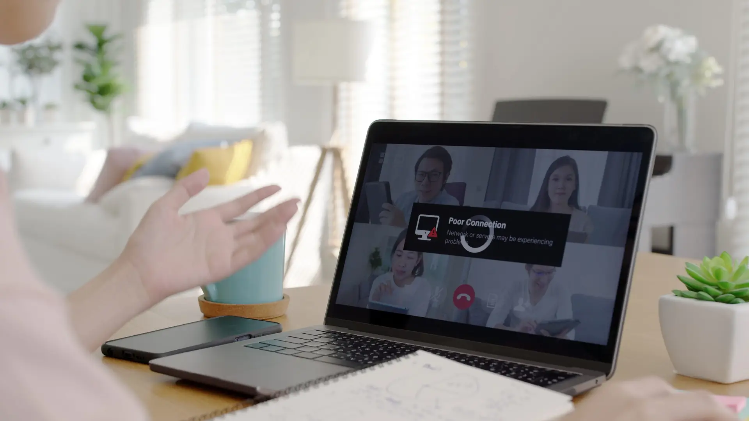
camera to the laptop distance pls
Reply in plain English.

Approximately 81.6 cm.

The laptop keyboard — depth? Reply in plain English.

Approximately 80.0 cm.

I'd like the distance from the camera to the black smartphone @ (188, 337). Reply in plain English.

It's 84.1 cm away.

